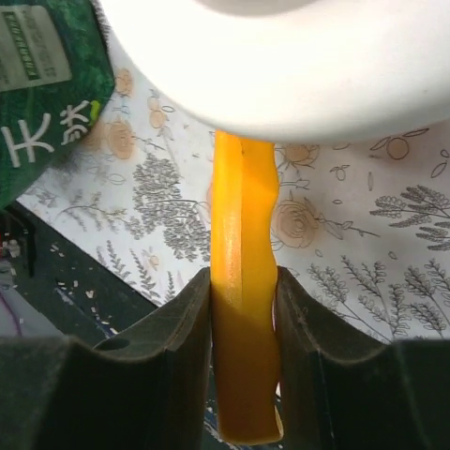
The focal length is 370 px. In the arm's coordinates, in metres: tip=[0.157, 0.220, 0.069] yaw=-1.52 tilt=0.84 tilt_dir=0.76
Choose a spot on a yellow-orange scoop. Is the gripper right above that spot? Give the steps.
Yellow-orange scoop: pixel (245, 173)
Going straight down, the gripper lands at: (310, 241)
Error right in the picture ≈ 0.004 m
Error up in the picture ≈ 0.042 m
Picture right, in the arm's axes = (cos(yaw), sin(yaw)) = (cos(-1.52), sin(-1.52)) = (0.051, -0.999)
Picture up, in the arm's axes = (-sin(yaw), cos(yaw)) = (0.999, 0.051)
Move = error right * picture right + error up * picture up = 0.004 * (0.051, -0.999) + 0.042 * (0.999, 0.051) = (0.042, -0.002) m
Goal = tip + move = (0.157, 0.220) + (0.042, -0.002) = (0.199, 0.218) m
Length of the move = sqrt(0.042^2 + (-0.002)^2) = 0.042 m
Lined up (within 0.02 m)? 0.042 >= 0.02, so no
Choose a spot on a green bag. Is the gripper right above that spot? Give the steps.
Green bag: pixel (33, 83)
Going straight down, the gripper lands at: (310, 241)
Error right in the picture ≈ -0.161 m
Error up in the picture ≈ 0.083 m
Picture right, in the arm's axes = (cos(yaw), sin(yaw)) = (cos(-1.52), sin(-1.52)) = (0.051, -0.999)
Picture up, in the arm's axes = (-sin(yaw), cos(yaw)) = (0.999, 0.051)
Move = error right * picture right + error up * picture up = -0.161 * (0.051, -0.999) + 0.083 * (0.999, 0.051) = (0.075, 0.165) m
Goal = tip + move = (0.157, 0.220) + (0.075, 0.165) = (0.232, 0.385) m
Length of the move = sqrt(0.075^2 + 0.165^2) = 0.181 m
Lined up (within 0.02 m)? 0.181 >= 0.02, so no
